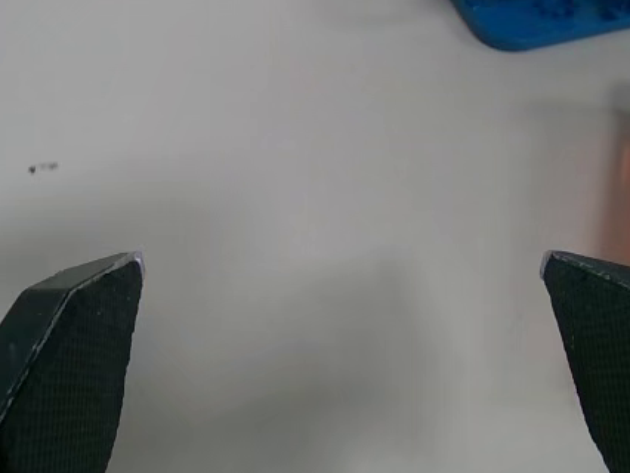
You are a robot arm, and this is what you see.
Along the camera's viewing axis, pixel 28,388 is 6.2 cm out.
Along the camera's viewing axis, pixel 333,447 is 12.9 cm out.
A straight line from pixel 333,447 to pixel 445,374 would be 3.1 cm long.
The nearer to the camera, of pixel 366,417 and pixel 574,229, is pixel 366,417.
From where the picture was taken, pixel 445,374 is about 13.7 cm away.
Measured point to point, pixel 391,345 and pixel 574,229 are 6.8 cm apart.
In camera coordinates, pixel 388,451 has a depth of 12.9 cm.
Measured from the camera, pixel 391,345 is 14.2 cm away.
